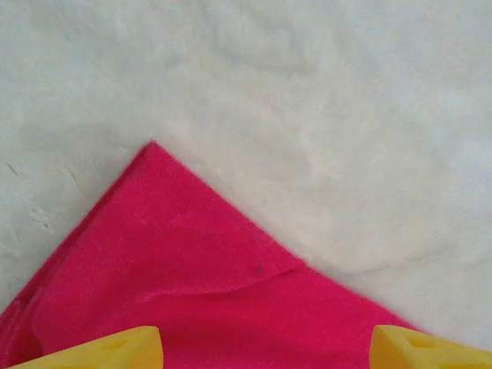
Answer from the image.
> Is the cloth at <189, 256> at a distance of less than 9 inches from the tips of the gripper fingers?
A) Yes B) No
A) Yes
